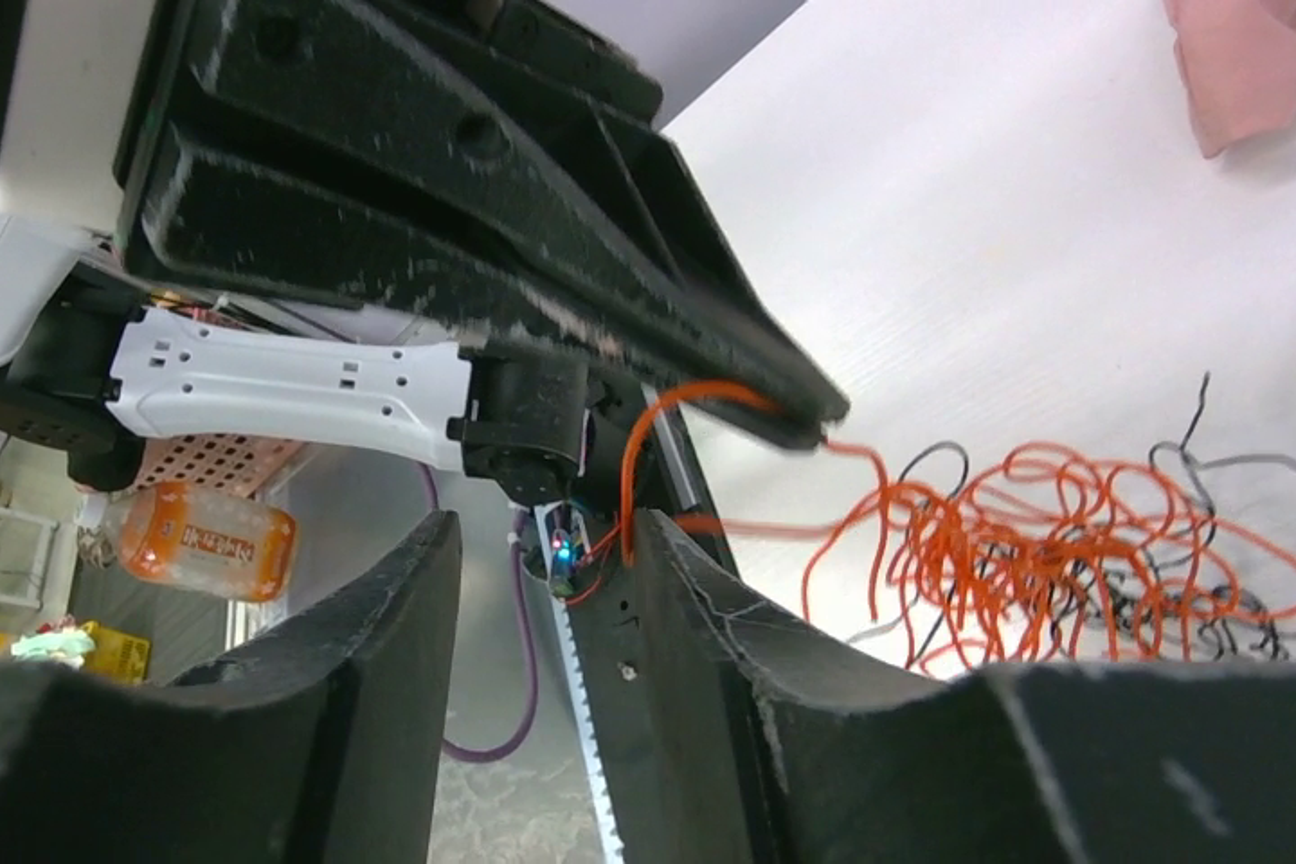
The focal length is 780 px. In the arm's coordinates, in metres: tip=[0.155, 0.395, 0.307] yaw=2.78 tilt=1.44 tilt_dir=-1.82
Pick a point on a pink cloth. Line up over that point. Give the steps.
Pink cloth: at (1246, 45)
Going straight down, the gripper lands at: (989, 714)
Gap right in the picture ≈ 0.176 m
Gap up in the picture ≈ 0.239 m
Picture right, in the arm's axes = (cos(yaw), sin(yaw)) = (cos(2.78), sin(2.78)) = (-0.935, 0.354)
Picture up, in the arm's axes = (-sin(yaw), cos(yaw)) = (-0.354, -0.935)
Move = gap right × picture right + gap up × picture up = 0.176 × (-0.935, 0.354) + 0.239 × (-0.354, -0.935) = (-0.249, -0.161) m
New position = tip + move = (0.155, 0.395) + (-0.249, -0.161) = (-0.094, 0.234) m
Length of the move = √((-0.249)² + (-0.161)²) = 0.297 m
Lined up before moving (within 0.02 m)? 0.297 ≥ 0.02, so no
